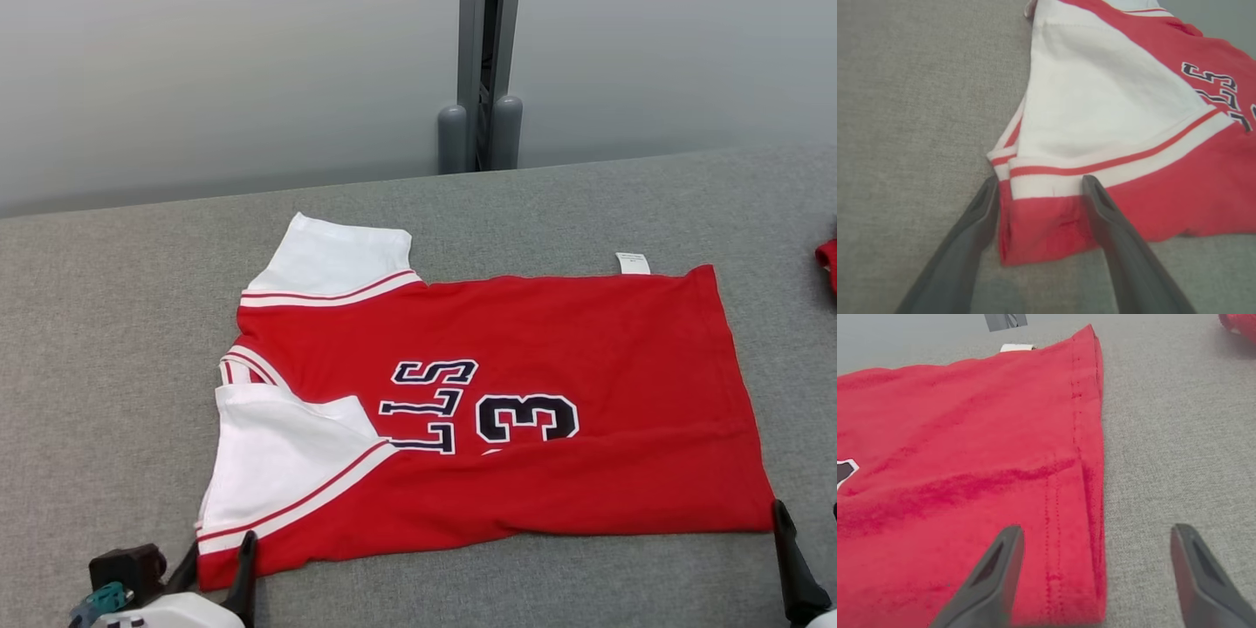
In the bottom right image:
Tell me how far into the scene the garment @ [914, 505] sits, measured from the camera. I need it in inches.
Close to 7.2 inches.
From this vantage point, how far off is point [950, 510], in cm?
Estimated at 17.8 centimetres.
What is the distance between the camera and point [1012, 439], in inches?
Somewhere near 8.3 inches.
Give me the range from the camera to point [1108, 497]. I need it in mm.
Somewhere near 170 millimetres.
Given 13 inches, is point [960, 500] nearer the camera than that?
yes
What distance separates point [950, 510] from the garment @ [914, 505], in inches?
I'd say 0.7 inches.
